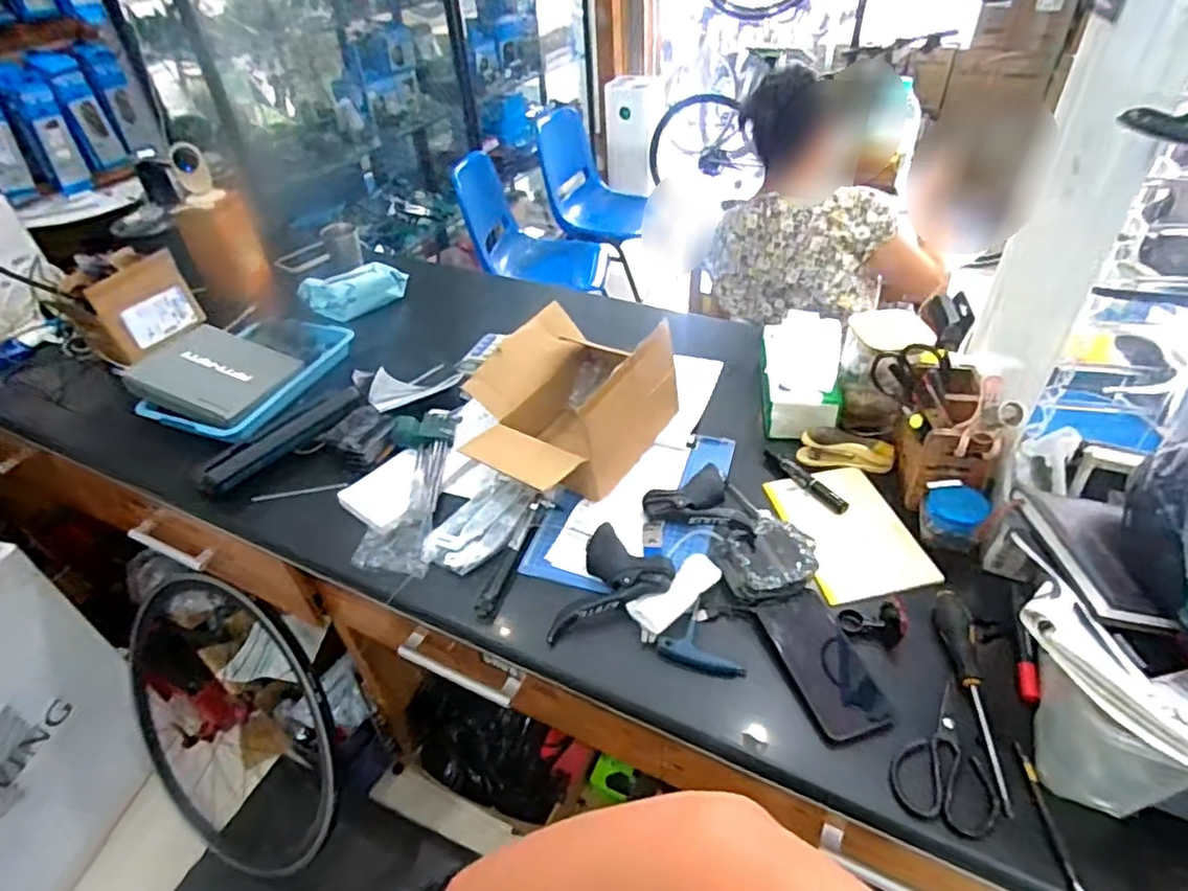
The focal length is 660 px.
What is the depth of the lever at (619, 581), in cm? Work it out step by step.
Edge pixels: (617, 535), (548, 644)
Physical span parallel to the image plane ~ 15.2 cm
Span in the image = sqrt((617 - 548)**2 + (644 - 535)**2) = 129 px
Depth = focal length * physical span / span in the image = 660 * 15.2 / 129 = 77.8 cm
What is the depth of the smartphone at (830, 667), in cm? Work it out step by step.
Edge pixels: (782, 598), (867, 737)
Physical span parallel to the image plane ~ 17.4 cm
Span in the image = sqrt((867 - 782)**2 + (737 - 598)**2) = 163 px
Depth = focal length * physical span / span in the image = 660 * 17.4 / 163 = 70.5 cm
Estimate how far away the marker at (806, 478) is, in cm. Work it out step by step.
Edge pixels: (764, 451), (847, 510)
Physical span parallel to the image plane ~ 14.1 cm
Span in the image = sqrt((847 - 764)**2 + (510 - 451)**2) = 102 px
Depth = focal length * physical span / span in the image = 660 * 14.1 / 102 = 91.2 cm
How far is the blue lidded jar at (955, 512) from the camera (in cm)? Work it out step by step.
Edge pixels: (918, 509), (991, 509)
Physical span parallel to the image plane ~ 9.0 cm
Span in the image = 991 - 918 = 73 px
Depth = focal length * physical span / span in the image = 660 * 9.0 / 73 = 81.4 cm
